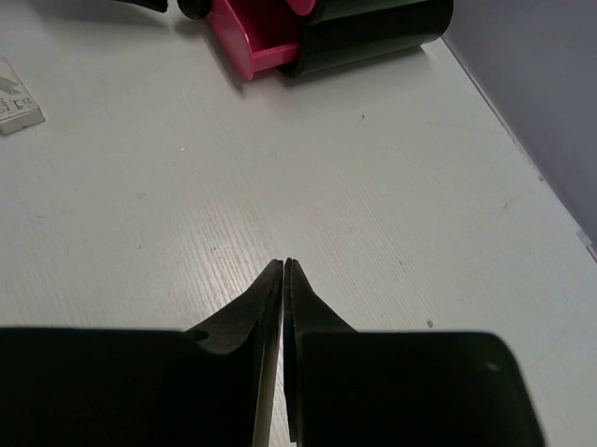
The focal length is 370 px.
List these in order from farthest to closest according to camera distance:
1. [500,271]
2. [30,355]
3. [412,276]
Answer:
[500,271] > [412,276] > [30,355]

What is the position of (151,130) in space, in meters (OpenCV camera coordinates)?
(-0.123, -0.078, 0.309)

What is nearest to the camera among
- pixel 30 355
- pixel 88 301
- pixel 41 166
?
pixel 30 355

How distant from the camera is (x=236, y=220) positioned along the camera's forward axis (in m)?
0.298

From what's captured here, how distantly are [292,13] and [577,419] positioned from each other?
0.427 m

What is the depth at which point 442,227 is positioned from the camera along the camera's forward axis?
0.348 meters

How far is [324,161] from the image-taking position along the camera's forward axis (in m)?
0.341

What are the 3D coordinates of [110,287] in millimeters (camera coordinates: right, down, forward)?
(-130, 44, 255)

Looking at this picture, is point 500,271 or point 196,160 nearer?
point 196,160

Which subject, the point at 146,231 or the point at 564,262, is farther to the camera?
the point at 564,262

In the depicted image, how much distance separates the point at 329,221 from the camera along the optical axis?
0.319m

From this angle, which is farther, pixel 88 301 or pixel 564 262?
pixel 564 262

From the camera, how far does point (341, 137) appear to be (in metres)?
0.358

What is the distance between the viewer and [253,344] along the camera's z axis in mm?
69

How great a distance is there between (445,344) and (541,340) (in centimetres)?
37.4

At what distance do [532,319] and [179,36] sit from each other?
0.425 m

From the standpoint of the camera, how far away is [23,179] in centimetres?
26.7

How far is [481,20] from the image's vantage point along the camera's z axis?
44.2 centimetres

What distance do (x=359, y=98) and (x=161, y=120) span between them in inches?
7.75

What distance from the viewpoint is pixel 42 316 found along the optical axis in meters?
0.238

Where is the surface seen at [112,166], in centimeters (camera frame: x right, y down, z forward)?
(-14.5, -4.5, 28.8)

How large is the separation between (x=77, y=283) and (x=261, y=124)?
0.644ft

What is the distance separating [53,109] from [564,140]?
500 mm
